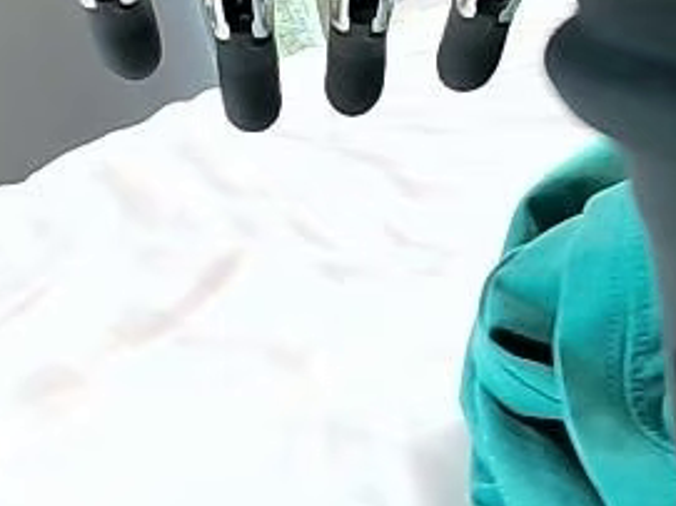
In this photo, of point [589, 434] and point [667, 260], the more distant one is point [589, 434].
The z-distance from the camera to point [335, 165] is 51 centimetres.
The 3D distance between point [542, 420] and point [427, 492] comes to 8 centimetres.
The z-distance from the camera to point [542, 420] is 19 centimetres.
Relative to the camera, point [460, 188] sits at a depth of 44 centimetres.
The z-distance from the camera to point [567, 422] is 17 centimetres.
